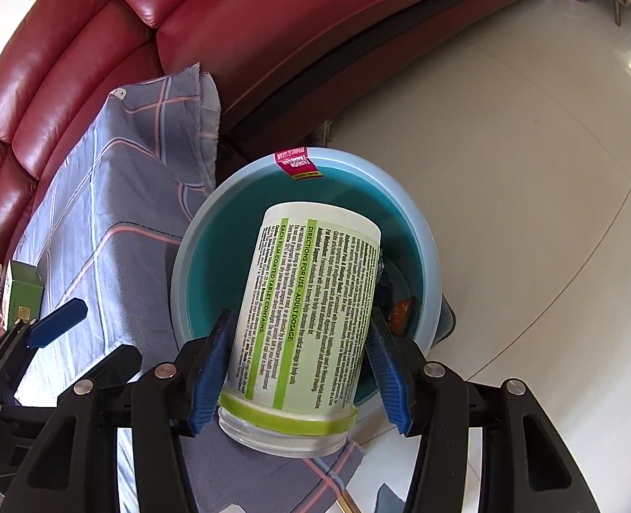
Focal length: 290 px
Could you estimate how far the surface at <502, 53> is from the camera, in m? about 0.60 m
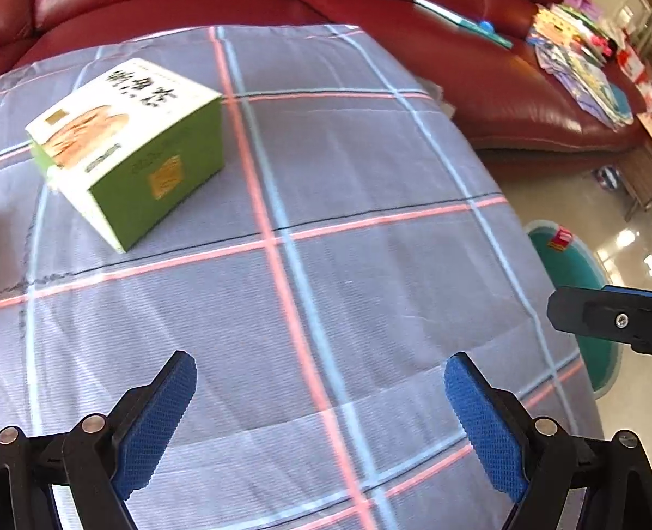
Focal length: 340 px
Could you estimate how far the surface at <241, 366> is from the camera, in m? about 0.17 m
